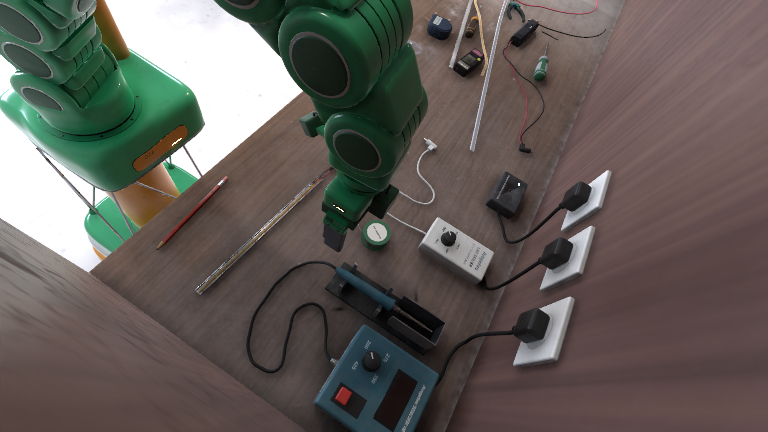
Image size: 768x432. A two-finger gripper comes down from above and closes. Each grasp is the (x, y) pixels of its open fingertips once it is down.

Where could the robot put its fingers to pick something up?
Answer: [[481, 201], [516, 215]]

